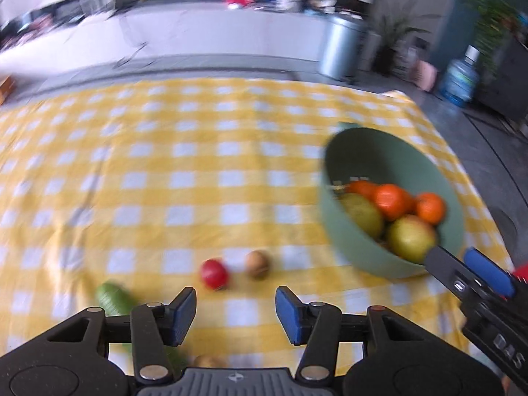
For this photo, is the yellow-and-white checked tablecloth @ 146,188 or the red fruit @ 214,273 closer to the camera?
red fruit
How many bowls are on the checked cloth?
one bowl
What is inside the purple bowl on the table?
The bowl is green, not purple, and it holds red, orange and greenish round items that look like fruit or vegetables.
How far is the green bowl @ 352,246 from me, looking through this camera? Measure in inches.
9.8
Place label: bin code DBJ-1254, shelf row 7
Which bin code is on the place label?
DBJ-1254
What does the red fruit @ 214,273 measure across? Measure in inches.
1.1
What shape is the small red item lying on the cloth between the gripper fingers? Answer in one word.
round
